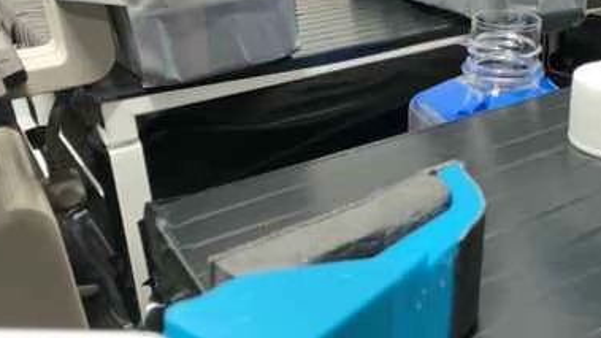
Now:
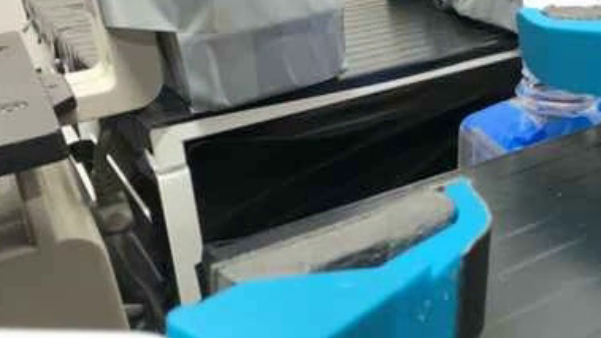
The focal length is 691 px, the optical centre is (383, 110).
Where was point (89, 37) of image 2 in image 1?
[44, 19]
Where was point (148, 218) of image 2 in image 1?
[99, 192]
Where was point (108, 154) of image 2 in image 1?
[60, 131]
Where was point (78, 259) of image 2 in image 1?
[29, 231]
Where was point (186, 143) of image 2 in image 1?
[138, 118]
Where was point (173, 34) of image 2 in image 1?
[124, 8]
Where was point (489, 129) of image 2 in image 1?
[436, 105]
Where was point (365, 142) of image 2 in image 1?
[326, 130]
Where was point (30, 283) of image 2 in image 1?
out of view
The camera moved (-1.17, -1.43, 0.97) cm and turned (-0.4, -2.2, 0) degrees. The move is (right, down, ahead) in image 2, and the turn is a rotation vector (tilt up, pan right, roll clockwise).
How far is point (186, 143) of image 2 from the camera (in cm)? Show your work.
Same point in image 1: (138, 118)
Lens distortion: small
With the camera's turn undone = (138, 118) rotated by (0.4, 2.2, 0) degrees = (167, 113)
Disparity in y = 113 − 143 = -30 px
Pixels from centre = 113 − 110 = 3 px
Depth = (focal length × move down − pixels from centre × move ahead) / disparity = (691 × (-1.43) − 3 × 0.97) / (-30) = (-988.13 − 2.91) / (-30) = -991.04 / (-30) = 33.0 cm
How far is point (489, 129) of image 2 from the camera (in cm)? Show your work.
Same point in image 1: (436, 105)
Lens distortion: small
With the camera's turn undone = (436, 105) rotated by (0.4, 2.2, 0) degrees = (463, 100)
Disparity in y = 100 − 129 = -29 px
Pixels from centre = 100 − 110 = -10 px
Depth = (focal length × move down − pixels from centre × move ahead) / disparity = (691 × (-1.43) − (-10) × 0.97) / (-29) = (-988.13 − (-9.7)) / (-29) = -978.43 / (-29) = 33.7 cm
